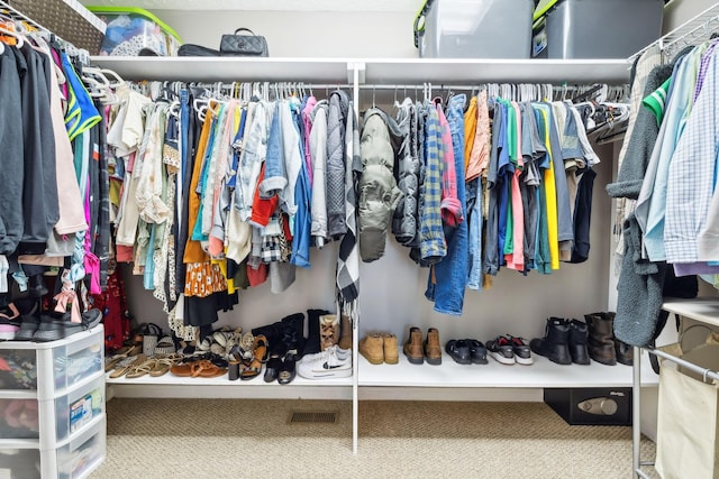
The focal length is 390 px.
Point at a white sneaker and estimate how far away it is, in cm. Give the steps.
Pixel: (326, 364)
Opposite edges: (297, 370), (351, 359)
Apparent size = sqrt((351 - 297)^2 + (370 - 359)^2) = 55 px
Physical size: about 25.4 cm
Distance = focal length * physical size / apparent size = 390 * 25.4 / 55 = 180.1 cm
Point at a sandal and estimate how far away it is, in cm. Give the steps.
Pixel: (198, 369)
Opposite edges: (170, 369), (226, 370)
Apparent size = sqrt((226 - 170)^2 + (370 - 369)^2) = 56 px
Physical size: about 26.1 cm
Distance = focal length * physical size / apparent size = 390 * 26.1 / 56 = 181.8 cm
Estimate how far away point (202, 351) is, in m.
1.99
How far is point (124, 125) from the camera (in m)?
1.63
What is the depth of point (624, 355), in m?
1.88
